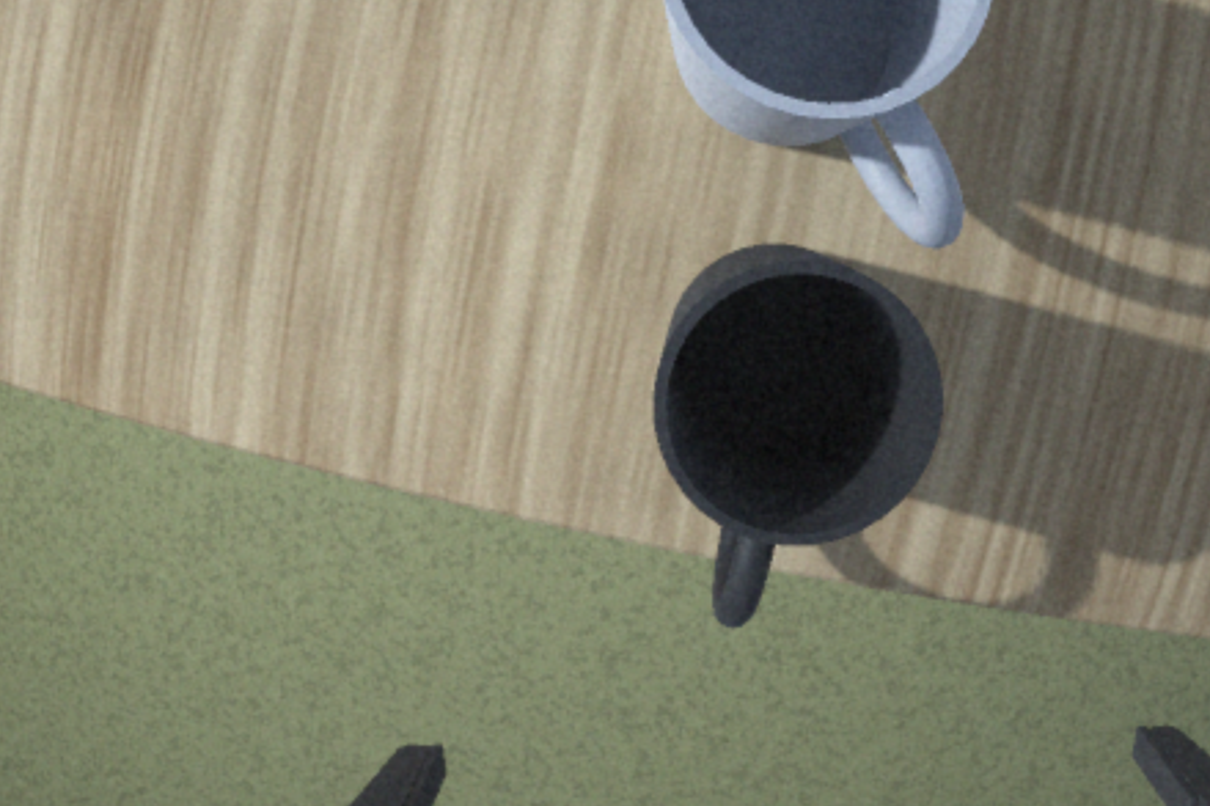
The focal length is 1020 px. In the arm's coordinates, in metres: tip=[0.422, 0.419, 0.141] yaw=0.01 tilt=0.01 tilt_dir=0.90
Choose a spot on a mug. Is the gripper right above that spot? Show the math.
Mug: pixel (790, 408)
Spot straight below the gripper: (740, 419)
Offset right in the image ≈ 0.015 m
Offset up in the image ≈ 0.003 m
Image right, in the arm's axes = (cos(yaw), sin(yaw)) = (cos(0.01), sin(0.01)) = (1.000, 0.010)
Image up, in the arm's axes = (-sin(yaw), cos(yaw)) = (-0.010, 1.000)
Move = offset right × image right + offset up × image up = 0.015 × (1.000, 0.010) + 0.003 × (-0.010, 1.000) = (0.015, 0.003) m
Target = tip + move = (0.422, 0.419) + (0.015, 0.003) = (0.437, 0.422) m
Length of the move = √(0.015² + 0.003²) = 0.015 m
Lined up (within 0.02 m)? 0.015 < 0.02, so yes
